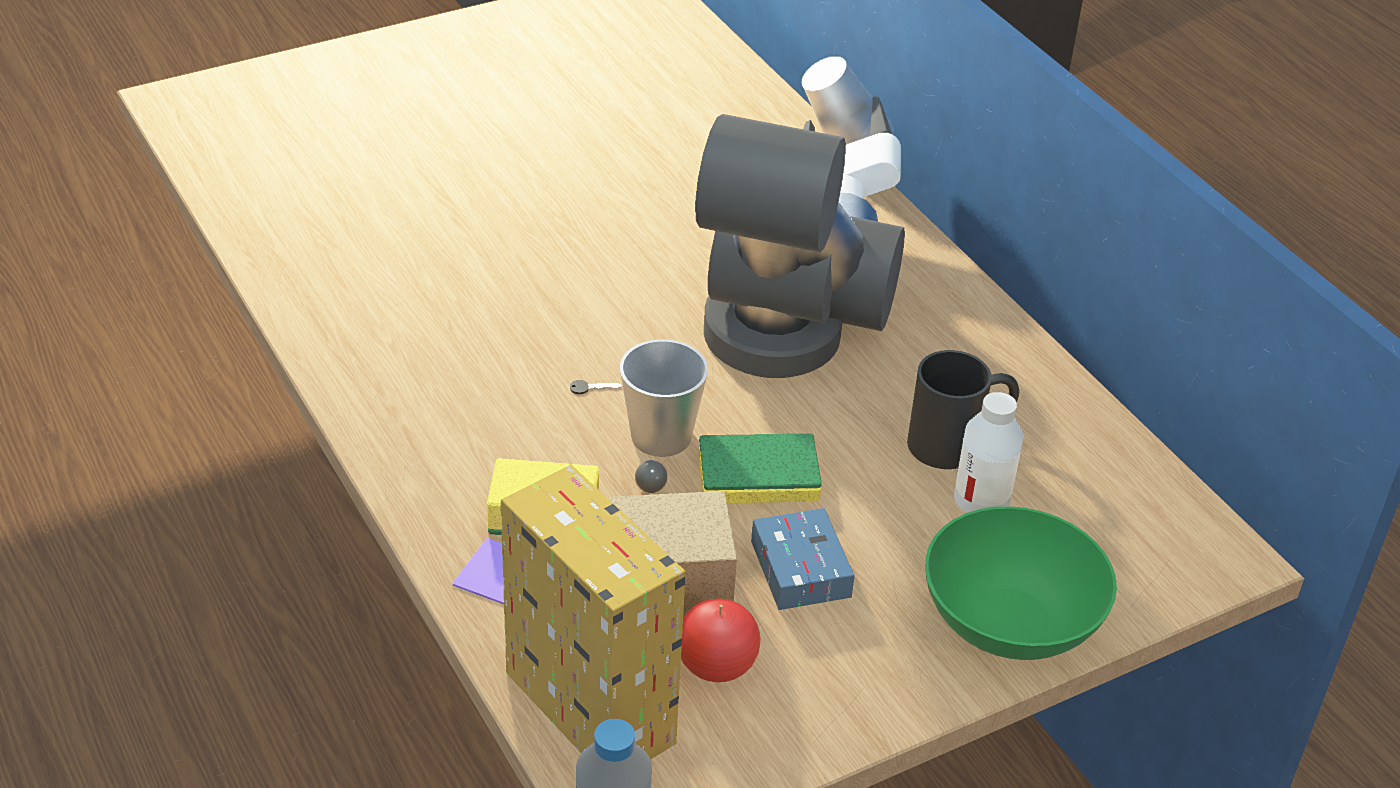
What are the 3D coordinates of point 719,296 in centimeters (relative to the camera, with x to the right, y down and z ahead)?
(1.9, -9.6, 195.8)

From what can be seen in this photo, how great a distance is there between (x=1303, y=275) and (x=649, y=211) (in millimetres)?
724

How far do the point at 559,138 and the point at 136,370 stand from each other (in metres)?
0.906

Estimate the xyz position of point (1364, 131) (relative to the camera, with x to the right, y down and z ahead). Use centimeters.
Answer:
(115.7, -45.7, 346.8)

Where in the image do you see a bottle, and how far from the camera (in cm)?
[989,455], 179.7 cm

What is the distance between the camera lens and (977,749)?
2.407 meters

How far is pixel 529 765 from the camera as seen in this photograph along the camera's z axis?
161.1 cm

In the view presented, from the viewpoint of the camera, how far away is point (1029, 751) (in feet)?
7.901

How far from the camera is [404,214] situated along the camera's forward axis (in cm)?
216.3

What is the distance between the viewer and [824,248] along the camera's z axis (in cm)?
189.1

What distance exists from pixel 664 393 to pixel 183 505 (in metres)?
1.004

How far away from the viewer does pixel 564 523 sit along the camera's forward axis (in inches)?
60.21

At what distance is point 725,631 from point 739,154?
1.431ft

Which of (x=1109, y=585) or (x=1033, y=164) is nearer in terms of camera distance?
(x=1109, y=585)

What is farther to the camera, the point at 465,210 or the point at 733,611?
the point at 465,210

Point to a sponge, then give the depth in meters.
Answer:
[760,467], 1.851 meters

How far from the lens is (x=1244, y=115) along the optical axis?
3491 mm

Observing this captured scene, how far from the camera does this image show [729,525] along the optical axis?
171.9 centimetres

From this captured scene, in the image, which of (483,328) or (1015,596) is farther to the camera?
(483,328)
